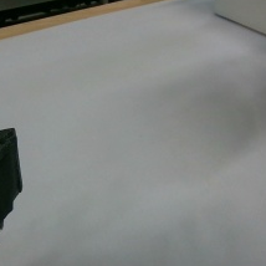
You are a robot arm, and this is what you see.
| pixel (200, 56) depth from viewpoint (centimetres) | 34.5 |
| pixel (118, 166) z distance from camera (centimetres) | 21.3 |
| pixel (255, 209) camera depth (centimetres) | 18.7 |
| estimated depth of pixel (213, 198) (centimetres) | 19.3 |
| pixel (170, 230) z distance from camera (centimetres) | 17.4 |
